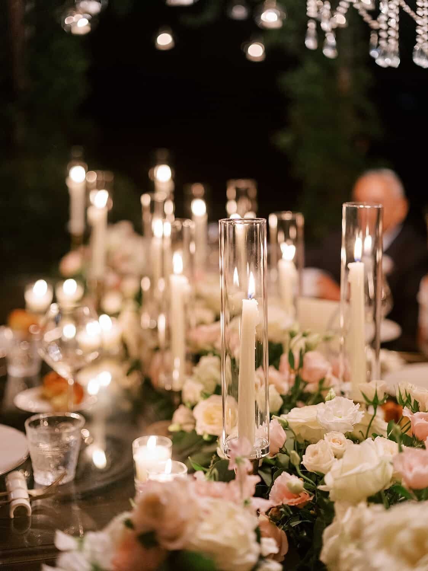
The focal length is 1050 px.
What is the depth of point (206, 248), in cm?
231.6
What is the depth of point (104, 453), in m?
1.59
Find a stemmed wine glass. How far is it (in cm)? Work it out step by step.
Pixel: (69, 341)
Endpoints: (67, 409), (71, 307)
Apparent size = √((71 - 67)² + (409 - 307)²) = 102 px
Real size ≈ 17.5 cm
Depth = focal length · real size / apparent size = 1050 · 17.5 / 102 = 180.1 cm
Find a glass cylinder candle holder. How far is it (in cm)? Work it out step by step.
Pixel: (245, 333)
Endpoints: (241, 218), (252, 458)
Apparent size = √((252 - 241)² + (458 - 218)²) = 240 px
Real size ≈ 30.3 cm
Depth = focal length · real size / apparent size = 1050 · 30.3 / 240 = 132.6 cm
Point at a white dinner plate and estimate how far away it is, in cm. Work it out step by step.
Pixel: (44, 405)
Endpoints: (13, 400), (93, 404)
Apparent size = √((93 - 13)² + (404 - 400)²) = 80 px
Real size ≈ 13.7 cm
Depth = focal length · real size / apparent size = 1050 · 13.7 / 80 = 179.8 cm
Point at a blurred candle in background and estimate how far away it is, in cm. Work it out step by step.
Pixel: (99, 233)
Endpoints: (98, 278), (99, 190)
Apparent size = √((99 - 98)² + (278 - 190)²) = 88 px
Real size ≈ 19.9 cm
Depth = focal length · real size / apparent size = 1050 · 19.9 / 88 = 237.4 cm
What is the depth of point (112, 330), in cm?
208.8
